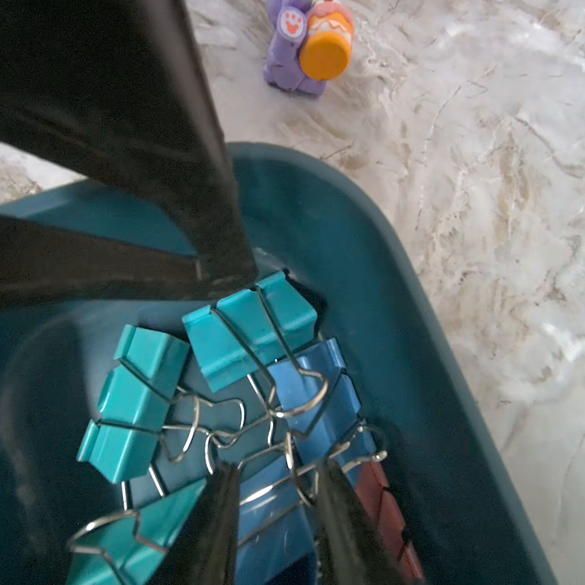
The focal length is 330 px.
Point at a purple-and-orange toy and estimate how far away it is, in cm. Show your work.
Location: (304, 45)
Opposite edges: (269, 45), (351, 48)
Apparent size = sqrt((351 - 269)^2 + (48 - 45)^2) = 82 px
True size: about 3.9 cm
Depth = focal length * true size / apparent size = 330 * 3.9 / 82 = 15.7 cm
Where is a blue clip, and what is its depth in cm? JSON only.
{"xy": [274, 532], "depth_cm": 12.6}
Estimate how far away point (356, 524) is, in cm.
6.9
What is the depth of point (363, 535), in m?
0.066
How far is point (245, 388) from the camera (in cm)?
14.9
